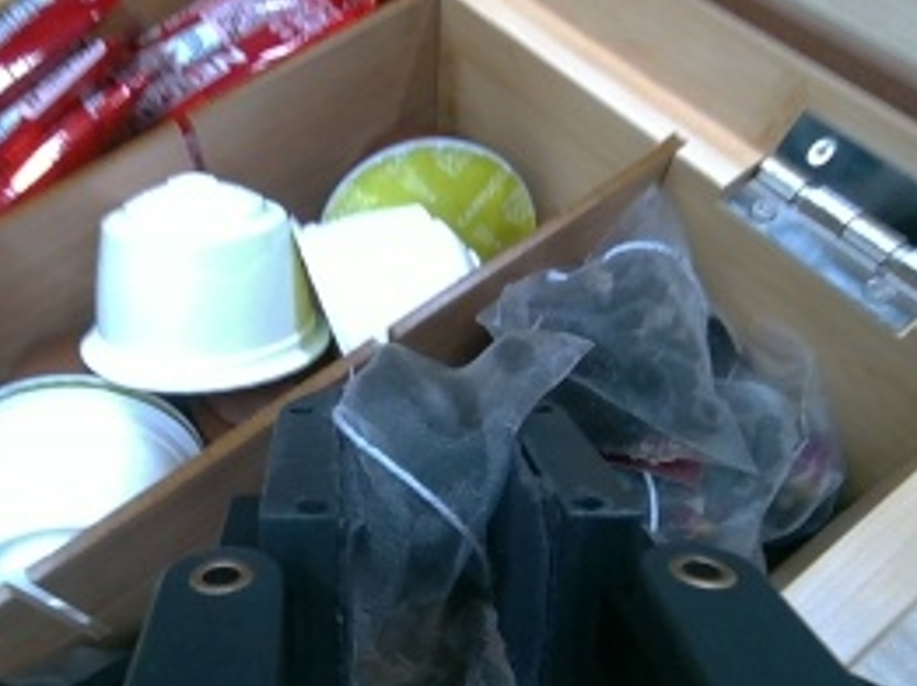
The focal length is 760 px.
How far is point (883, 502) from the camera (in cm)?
10.9
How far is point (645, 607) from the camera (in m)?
0.068
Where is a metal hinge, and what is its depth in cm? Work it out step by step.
Location: (894, 246)
Edges: (820, 276), (897, 172)
Apparent size = sqrt((897 - 820)**2 + (276 - 172)**2) = 129 px
Actual size ~ 2.1 cm
Distance from the camera = focal length * actual size / apparent size = 760 * 2.1 / 129 = 12.4 cm
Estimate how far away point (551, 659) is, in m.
0.078
